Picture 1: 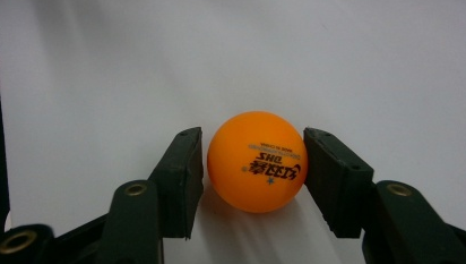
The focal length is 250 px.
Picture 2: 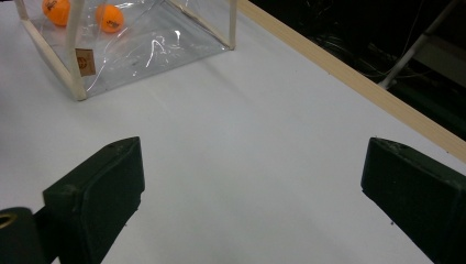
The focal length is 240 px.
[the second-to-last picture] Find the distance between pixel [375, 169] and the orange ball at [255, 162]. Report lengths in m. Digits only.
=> 0.088
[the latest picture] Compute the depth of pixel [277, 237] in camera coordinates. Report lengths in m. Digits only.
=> 0.221
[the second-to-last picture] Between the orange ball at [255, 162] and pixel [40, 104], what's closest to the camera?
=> orange ball at [255, 162]
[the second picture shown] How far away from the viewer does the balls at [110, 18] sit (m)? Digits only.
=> 0.360
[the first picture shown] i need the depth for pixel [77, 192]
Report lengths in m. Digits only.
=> 0.110
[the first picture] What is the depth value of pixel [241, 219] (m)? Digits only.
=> 0.110
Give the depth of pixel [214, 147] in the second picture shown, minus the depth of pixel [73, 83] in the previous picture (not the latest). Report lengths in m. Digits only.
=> 0.137
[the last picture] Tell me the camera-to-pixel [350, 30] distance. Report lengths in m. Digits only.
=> 1.602
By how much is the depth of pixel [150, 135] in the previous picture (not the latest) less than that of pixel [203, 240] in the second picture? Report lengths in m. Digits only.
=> 0.084
